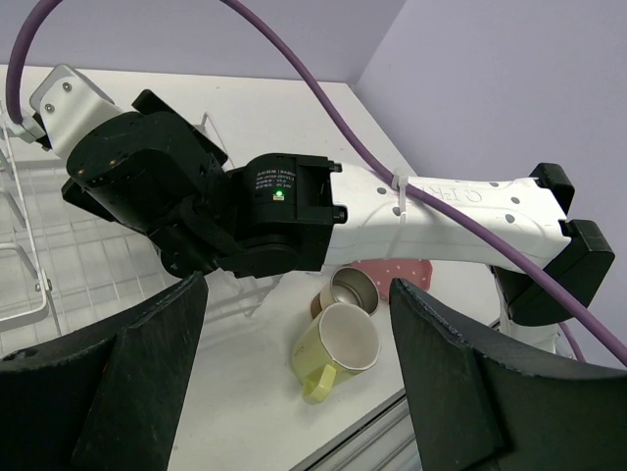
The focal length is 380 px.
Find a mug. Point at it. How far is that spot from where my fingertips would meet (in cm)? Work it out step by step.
Where the fingertips would meet: at (296, 283), depth ≈ 14.9 cm
Mug: at (325, 357), depth ≈ 42.6 cm
Ahead = object depth - fingertip depth = 42.6 - 14.9 = 27.7 cm
Right of the fingertips ≈ 2.1 cm
Down from the fingertips ≈ 11.5 cm
Distance = √(ahead² + right² + down²) = √(27.7² + 2.1² + 11.5²) = 30.1 cm
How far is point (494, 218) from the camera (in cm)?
27.2
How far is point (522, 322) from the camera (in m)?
0.339
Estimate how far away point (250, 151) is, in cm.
71.4
